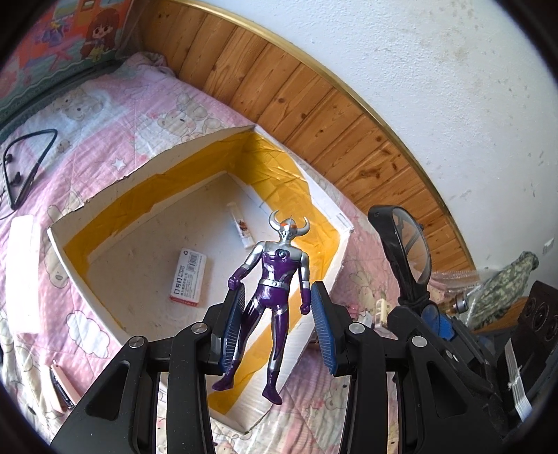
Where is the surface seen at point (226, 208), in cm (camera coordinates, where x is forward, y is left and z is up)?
(34.4, 8.0, 3.9)

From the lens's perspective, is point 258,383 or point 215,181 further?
point 215,181

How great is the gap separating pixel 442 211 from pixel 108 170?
0.818 m

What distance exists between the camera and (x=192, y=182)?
298 mm

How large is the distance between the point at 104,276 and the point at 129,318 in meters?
0.060

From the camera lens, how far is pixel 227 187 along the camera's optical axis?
36.4cm

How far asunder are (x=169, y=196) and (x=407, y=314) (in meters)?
0.301

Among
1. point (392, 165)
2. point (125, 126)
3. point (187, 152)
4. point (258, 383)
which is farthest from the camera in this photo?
point (392, 165)

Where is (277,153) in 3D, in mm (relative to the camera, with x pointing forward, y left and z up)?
(308, -2, 118)

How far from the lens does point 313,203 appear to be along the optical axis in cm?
32.4

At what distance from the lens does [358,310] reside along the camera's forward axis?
1.348 feet

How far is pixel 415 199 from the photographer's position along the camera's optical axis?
52.8 cm

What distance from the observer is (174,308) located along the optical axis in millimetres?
234

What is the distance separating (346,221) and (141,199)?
0.277 m

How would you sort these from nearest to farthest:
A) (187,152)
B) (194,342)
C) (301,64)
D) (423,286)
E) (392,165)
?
(194,342), (423,286), (187,152), (301,64), (392,165)

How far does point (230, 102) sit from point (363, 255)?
1.710 ft

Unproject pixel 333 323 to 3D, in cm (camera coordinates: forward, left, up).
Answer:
(8.3, -2.4, -3.9)

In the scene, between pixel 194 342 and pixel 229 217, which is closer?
pixel 194 342

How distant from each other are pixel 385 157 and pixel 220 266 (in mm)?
462

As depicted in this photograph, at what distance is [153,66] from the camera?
367 millimetres

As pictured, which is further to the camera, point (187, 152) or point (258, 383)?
point (187, 152)

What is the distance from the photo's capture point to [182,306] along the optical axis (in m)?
0.240

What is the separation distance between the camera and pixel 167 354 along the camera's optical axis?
0.066m
